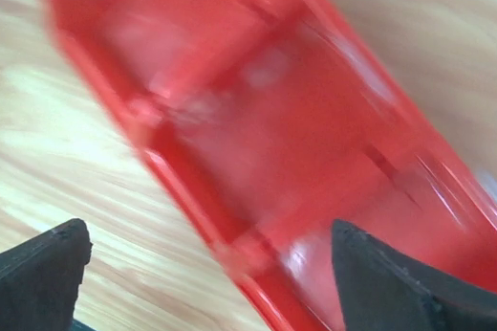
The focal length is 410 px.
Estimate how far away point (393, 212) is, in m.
0.319
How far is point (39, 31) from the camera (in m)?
0.386
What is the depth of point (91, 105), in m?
0.382
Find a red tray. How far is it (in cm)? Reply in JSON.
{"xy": [281, 136], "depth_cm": 33.5}
